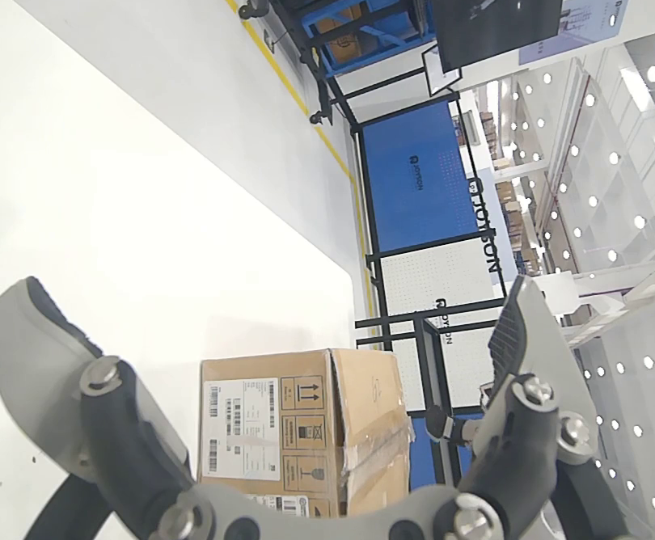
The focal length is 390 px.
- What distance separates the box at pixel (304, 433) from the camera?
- 0.38m
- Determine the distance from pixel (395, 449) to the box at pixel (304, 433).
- 0.24m
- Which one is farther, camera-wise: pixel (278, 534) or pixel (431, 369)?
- pixel (431, 369)
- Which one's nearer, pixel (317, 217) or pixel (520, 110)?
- pixel (317, 217)
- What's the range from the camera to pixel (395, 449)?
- 0.56m
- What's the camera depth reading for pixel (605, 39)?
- 3.22m
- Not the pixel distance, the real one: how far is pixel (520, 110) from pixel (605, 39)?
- 2.37m
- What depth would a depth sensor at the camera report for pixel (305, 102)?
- 2.96m
